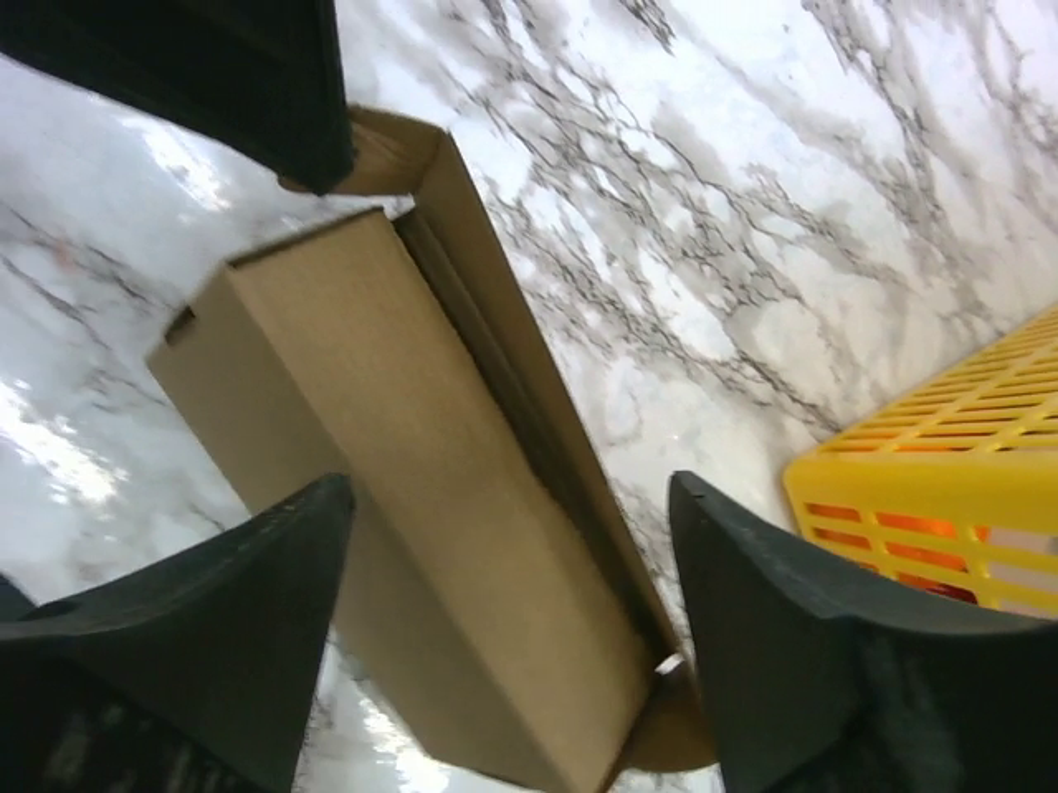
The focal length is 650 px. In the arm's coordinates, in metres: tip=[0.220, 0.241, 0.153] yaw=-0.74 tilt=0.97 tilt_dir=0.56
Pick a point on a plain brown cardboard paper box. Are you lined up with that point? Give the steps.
Plain brown cardboard paper box: at (501, 612)
Spot straight below the gripper: (468, 477)
Error right in the picture ~ 0.008 m
Error up in the picture ~ -0.037 m
Picture right, in the arm's axes = (cos(yaw), sin(yaw)) = (cos(-0.74), sin(-0.74)) = (0.738, -0.674)
Picture up, in the arm's axes = (-sin(yaw), cos(yaw)) = (0.674, 0.738)
Move = error right * picture right + error up * picture up = 0.008 * (0.738, -0.674) + (-0.037) * (0.674, 0.738) = (-0.019, -0.033) m
Target = tip + move = (0.220, 0.241) + (-0.019, -0.033) = (0.201, 0.208) m
Length of the move = sqrt((-0.019)**2 + (-0.033)**2) = 0.038 m
Lined up (within 0.02 m)? 0.038 >= 0.02, so no
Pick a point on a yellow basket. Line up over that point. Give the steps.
Yellow basket: at (934, 494)
Spot straight below the gripper: (468, 477)
Error right in the picture ~ 0.186 m
Error up in the picture ~ -0.013 m
Picture right, in the arm's axes = (cos(yaw), sin(yaw)) = (cos(-0.74), sin(-0.74)) = (0.738, -0.674)
Picture up, in the arm's axes = (-sin(yaw), cos(yaw)) = (0.674, 0.738)
Move = error right * picture right + error up * picture up = 0.186 * (0.738, -0.674) + (-0.013) * (0.674, 0.738) = (0.129, -0.135) m
Target = tip + move = (0.220, 0.241) + (0.129, -0.135) = (0.349, 0.106) m
Length of the move = sqrt(0.129**2 + (-0.135)**2) = 0.187 m
Lined up to begin with (within 0.02 m)? 0.187 >= 0.02, so no
